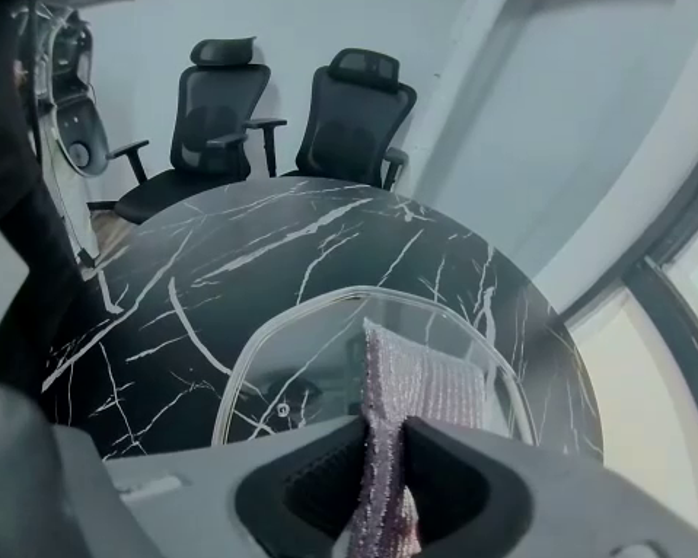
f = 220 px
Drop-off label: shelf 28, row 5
distance from camera to pixel (226, 273) in mm? Just the number.
254
Range to the lid near (279, 362) in mm? Just the number.
189
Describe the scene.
A gripper holds a pinkish, ribbed piece of fabric over a clear, angular-edged item on a round black table with white marble-like veins. Two black mesh office chairs with headrests stand behind the table against a pale wall. Part of some equipment and a dark shape are visible at the left.
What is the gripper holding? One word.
Cloth
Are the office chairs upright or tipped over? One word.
Upright
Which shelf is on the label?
Shelf 28
